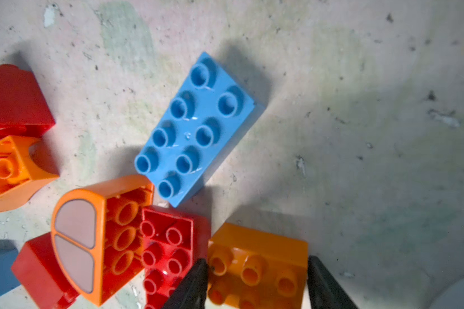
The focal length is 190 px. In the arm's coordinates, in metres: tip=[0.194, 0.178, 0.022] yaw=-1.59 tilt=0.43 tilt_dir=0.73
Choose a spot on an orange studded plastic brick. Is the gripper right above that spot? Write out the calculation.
Orange studded plastic brick: at (257, 261)
Spot straight below the gripper: (254, 265)
Error right in the picture ≈ 0.004 m
Error up in the picture ≈ 0.008 m
Picture right, in the arm's axes = (cos(yaw), sin(yaw)) = (cos(-1.59), sin(-1.59)) = (-0.019, -1.000)
Picture up, in the arm's axes = (-sin(yaw), cos(yaw)) = (1.000, -0.019)
Move = error right · picture right + error up · picture up = 0.004 · (-0.019, -1.000) + 0.008 · (1.000, -0.019) = (0.008, -0.004) m
New position = tip + move = (0.194, 0.178) + (0.008, -0.004) = (0.202, 0.174) m
Distance to move = √(0.008² + (-0.004)²) = 0.009 m
Lined up (within 0.02 m)? 0.009 < 0.02, so yes
